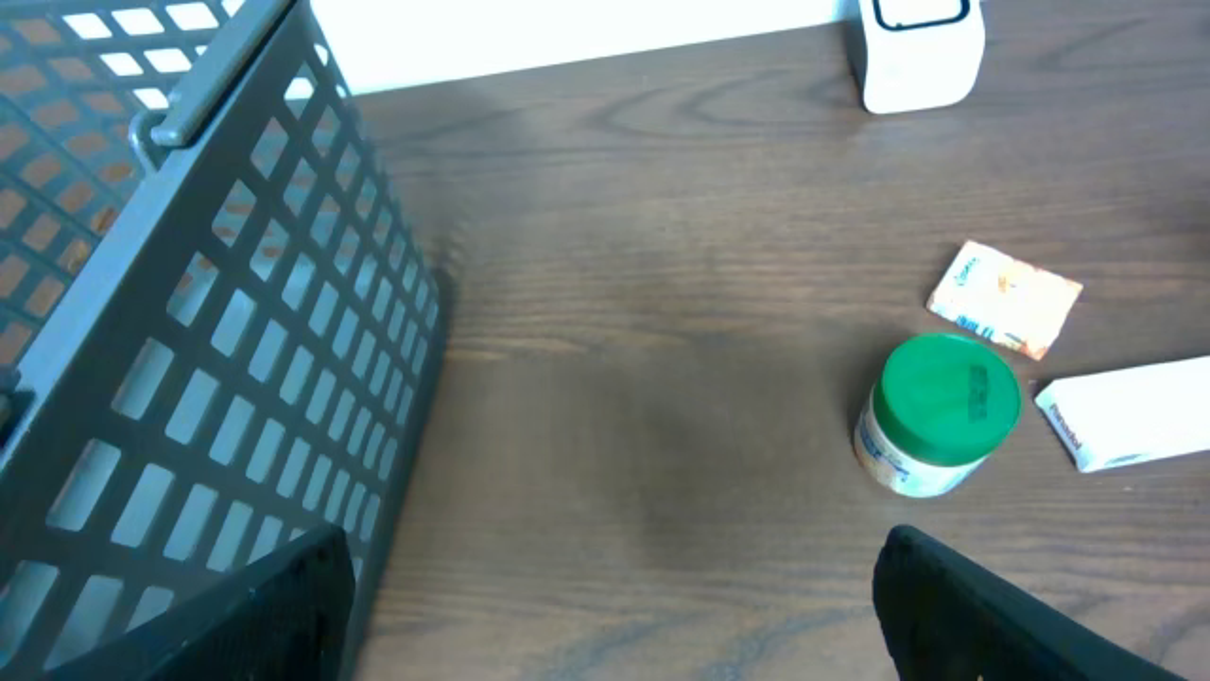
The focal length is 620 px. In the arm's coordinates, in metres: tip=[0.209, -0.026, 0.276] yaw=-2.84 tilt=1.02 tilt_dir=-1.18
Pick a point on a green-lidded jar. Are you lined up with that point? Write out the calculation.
Green-lidded jar: pixel (942, 405)
Going straight down, the gripper lands at: (683, 674)
Offset right in the image: about 0.139 m
Offset up in the image: about 0.114 m
Image right, in the arm's axes = (cos(yaw), sin(yaw)) = (cos(-2.84), sin(-2.84)) = (-0.955, -0.297)
Image up, in the arm's axes = (-sin(yaw), cos(yaw)) = (0.297, -0.955)
Move = offset right * image right + offset up * image up = 0.139 * (-0.955, -0.297) + 0.114 * (0.297, -0.955) = (-0.099, -0.150) m
Target = tip + move = (0.209, -0.026) + (-0.099, -0.150) = (0.110, -0.176) m
Length of the move = sqrt((-0.099)^2 + (-0.150)^2) = 0.180 m
Lined up (within 0.02 m)? 0.180 >= 0.02, so no
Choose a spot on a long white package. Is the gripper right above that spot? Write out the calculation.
Long white package: pixel (1127, 415)
Going straight down, the gripper lands at: (683, 674)
Offset right in the image: about 0.261 m
Offset up in the image: about 0.127 m
Image right, in the arm's axes = (cos(yaw), sin(yaw)) = (cos(-2.84), sin(-2.84)) = (-0.955, -0.297)
Image up, in the arm's axes = (-sin(yaw), cos(yaw)) = (0.297, -0.955)
Move = offset right * image right + offset up * image up = 0.261 * (-0.955, -0.297) + 0.127 * (0.297, -0.955) = (-0.212, -0.199) m
Target = tip + move = (0.209, -0.026) + (-0.212, -0.199) = (-0.003, -0.225) m
Length of the move = sqrt((-0.212)^2 + (-0.199)^2) = 0.291 m
Lined up (within 0.02 m)? 0.291 >= 0.02, so no
